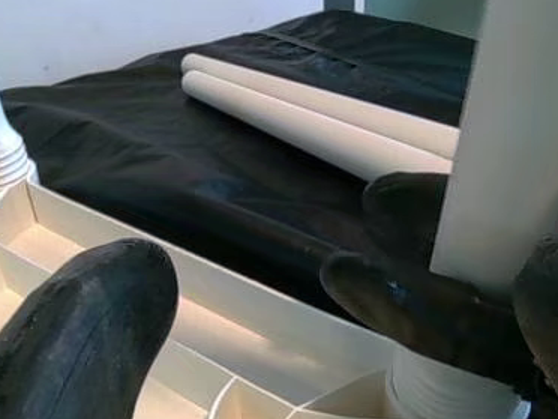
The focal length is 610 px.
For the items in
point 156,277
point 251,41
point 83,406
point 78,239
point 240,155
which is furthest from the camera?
point 251,41

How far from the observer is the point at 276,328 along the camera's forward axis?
0.274 metres

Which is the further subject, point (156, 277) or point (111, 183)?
point (111, 183)

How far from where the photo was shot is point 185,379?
259mm

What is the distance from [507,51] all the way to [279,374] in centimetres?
16.9

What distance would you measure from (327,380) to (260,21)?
0.656m

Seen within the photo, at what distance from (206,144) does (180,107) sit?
11.7cm

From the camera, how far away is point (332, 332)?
255 mm

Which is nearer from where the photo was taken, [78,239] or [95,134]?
[78,239]

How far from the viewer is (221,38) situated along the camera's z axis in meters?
0.782

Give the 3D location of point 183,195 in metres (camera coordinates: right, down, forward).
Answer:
(-0.064, -0.009, 0.416)

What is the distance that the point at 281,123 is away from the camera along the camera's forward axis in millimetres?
499

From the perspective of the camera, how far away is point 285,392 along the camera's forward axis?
248mm

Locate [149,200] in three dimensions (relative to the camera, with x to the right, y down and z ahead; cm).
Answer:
(-8.9, -0.6, 42.0)

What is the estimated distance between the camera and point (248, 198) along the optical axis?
0.420 metres

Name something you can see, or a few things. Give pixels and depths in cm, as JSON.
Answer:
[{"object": "socket", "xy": [458, 400], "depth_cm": 19.2}]

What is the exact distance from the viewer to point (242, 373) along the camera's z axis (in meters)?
0.259
